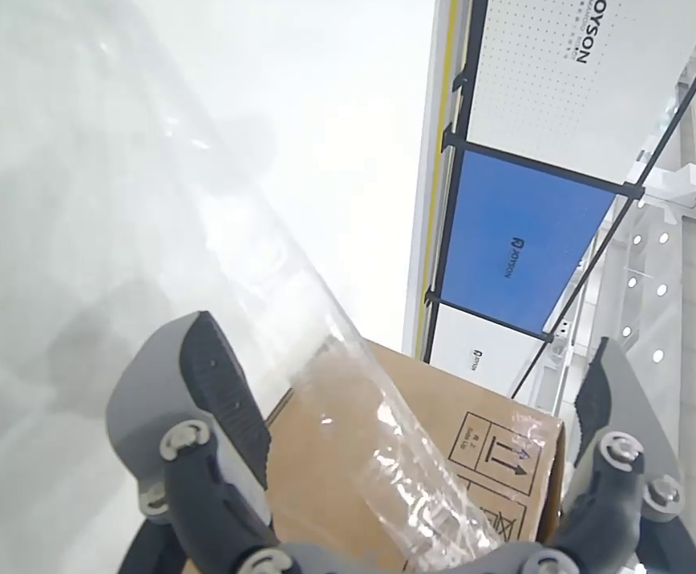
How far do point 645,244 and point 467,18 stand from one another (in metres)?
10.130

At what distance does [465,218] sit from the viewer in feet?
8.669

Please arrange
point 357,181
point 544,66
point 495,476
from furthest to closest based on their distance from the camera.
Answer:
1. point 544,66
2. point 357,181
3. point 495,476

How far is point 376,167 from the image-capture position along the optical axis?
1591 millimetres

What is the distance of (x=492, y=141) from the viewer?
2.189 m

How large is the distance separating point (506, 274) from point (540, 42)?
1.502 m

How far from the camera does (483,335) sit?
11.162 feet

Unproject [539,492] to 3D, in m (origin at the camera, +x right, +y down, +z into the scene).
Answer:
(0.104, 0.113, 0.187)

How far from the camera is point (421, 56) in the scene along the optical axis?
1.611 meters

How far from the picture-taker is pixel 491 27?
1824 millimetres

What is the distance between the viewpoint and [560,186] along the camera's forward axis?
2.129m

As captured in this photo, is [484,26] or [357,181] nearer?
[357,181]

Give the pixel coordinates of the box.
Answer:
(338, 478)

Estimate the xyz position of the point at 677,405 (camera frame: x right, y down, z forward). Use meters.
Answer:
(6.702, 2.388, 6.568)

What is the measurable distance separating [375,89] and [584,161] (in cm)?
132.6

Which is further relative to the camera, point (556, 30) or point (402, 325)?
point (402, 325)

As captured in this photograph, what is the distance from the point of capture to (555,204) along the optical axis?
2212 mm

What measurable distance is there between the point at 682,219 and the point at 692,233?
1.449 feet
